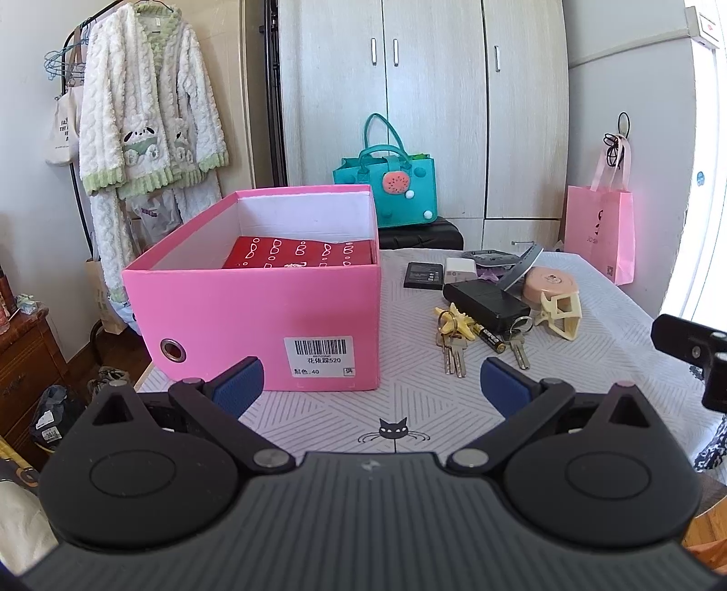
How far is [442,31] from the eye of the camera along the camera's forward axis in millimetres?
920

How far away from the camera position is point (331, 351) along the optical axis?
247 mm

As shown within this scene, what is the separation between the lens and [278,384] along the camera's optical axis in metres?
0.263

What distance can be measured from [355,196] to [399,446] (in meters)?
0.327

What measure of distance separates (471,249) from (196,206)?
1088 mm

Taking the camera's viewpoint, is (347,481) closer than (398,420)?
Yes

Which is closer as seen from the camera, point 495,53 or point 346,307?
point 346,307

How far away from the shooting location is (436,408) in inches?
9.78

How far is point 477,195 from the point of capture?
3.879 ft

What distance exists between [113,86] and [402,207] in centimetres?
96.2

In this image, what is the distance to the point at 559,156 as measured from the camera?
1.110m

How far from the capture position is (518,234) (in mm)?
1251

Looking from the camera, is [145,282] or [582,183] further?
[582,183]

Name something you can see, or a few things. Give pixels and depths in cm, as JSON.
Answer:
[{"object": "pink shoebox", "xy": [255, 318], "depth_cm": 23.3}, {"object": "red box", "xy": [299, 254], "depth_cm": 44.3}]

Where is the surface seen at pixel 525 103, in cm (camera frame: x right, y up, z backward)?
(57.6, 65.5, -102.7)

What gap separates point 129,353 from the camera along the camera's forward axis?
4.317ft

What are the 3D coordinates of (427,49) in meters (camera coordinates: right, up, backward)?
(0.202, 0.793, -0.953)

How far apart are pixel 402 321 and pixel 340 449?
17.6cm
